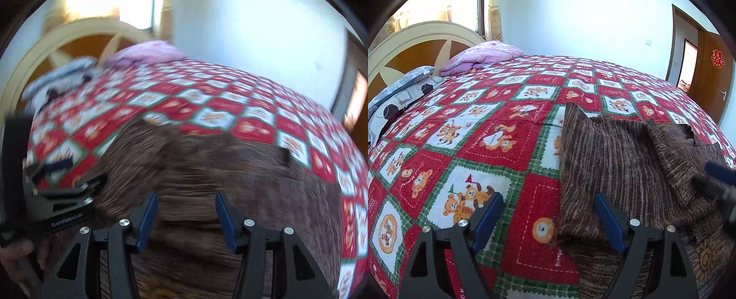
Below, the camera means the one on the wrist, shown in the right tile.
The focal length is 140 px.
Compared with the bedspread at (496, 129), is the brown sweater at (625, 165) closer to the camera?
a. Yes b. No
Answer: a
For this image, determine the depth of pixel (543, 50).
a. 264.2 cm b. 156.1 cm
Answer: b
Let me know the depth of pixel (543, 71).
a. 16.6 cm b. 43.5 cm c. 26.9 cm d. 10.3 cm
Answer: b
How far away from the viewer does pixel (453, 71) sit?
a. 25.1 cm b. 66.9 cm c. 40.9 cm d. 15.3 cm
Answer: b
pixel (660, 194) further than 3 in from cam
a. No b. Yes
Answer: b
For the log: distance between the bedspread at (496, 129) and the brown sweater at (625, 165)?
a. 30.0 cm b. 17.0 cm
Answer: b
